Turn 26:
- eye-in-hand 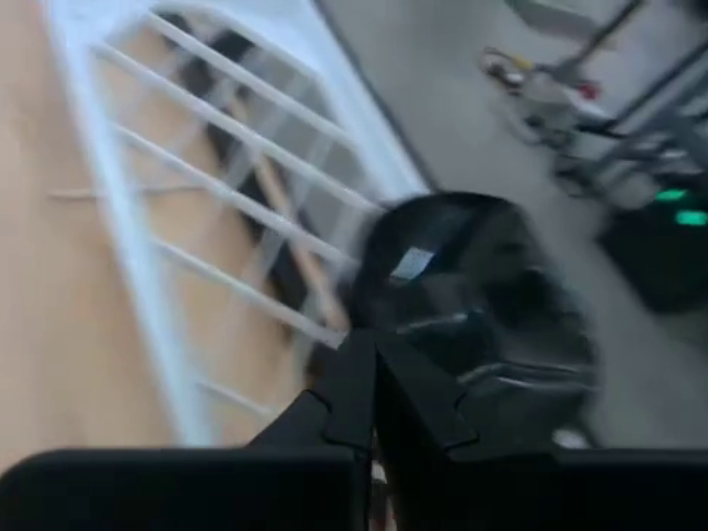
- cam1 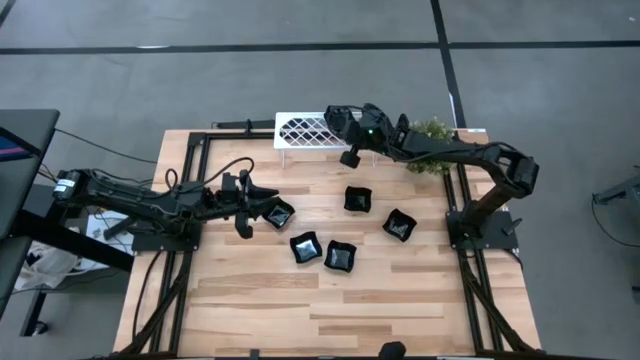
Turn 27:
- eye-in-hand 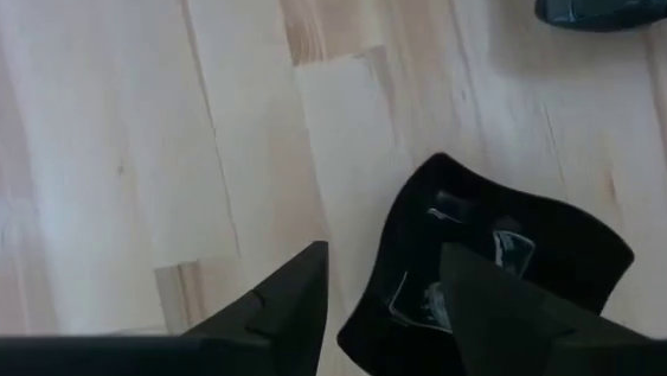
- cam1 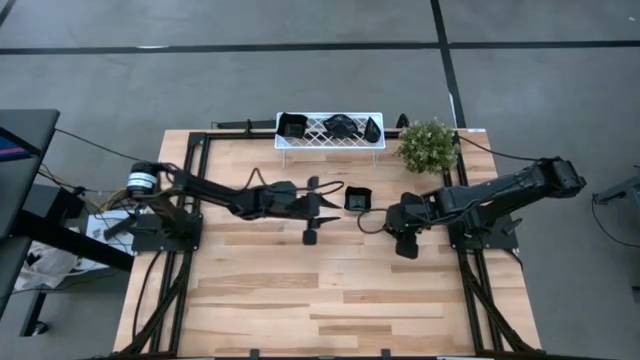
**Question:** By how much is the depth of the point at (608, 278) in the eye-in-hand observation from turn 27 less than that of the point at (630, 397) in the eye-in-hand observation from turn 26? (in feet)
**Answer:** 5.4 feet

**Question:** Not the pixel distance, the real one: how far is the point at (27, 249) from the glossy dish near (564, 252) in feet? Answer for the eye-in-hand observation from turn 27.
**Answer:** approx. 0.8 feet

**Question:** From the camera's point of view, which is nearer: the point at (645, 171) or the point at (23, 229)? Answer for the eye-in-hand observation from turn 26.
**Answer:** the point at (23, 229)

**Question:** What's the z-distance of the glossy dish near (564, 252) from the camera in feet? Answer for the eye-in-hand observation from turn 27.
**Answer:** approx. 0.5 feet

